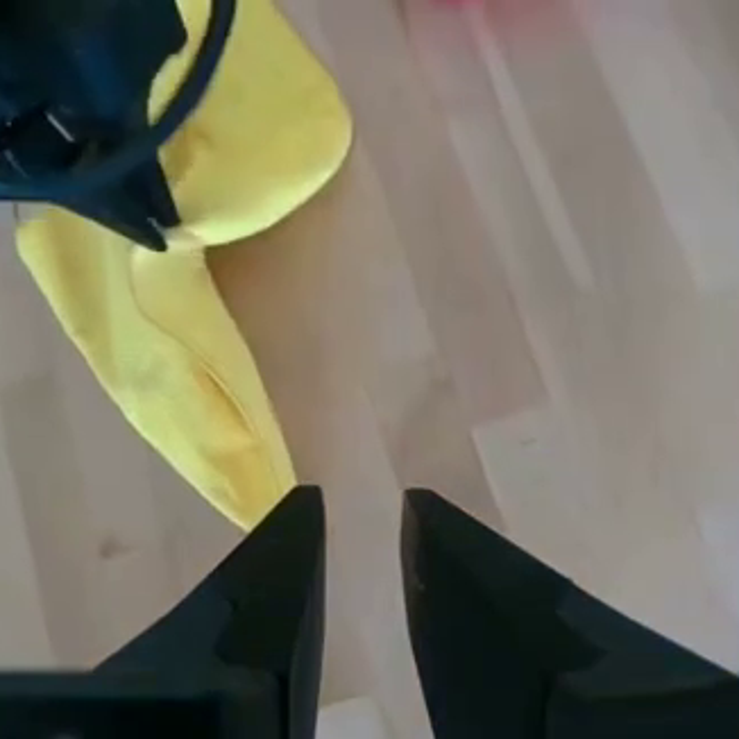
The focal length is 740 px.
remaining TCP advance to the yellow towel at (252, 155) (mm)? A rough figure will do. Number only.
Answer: 363
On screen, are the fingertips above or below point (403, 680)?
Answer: above
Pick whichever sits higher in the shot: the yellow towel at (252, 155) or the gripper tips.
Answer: the yellow towel at (252, 155)
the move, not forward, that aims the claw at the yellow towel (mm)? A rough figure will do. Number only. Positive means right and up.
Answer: (-36, 42)
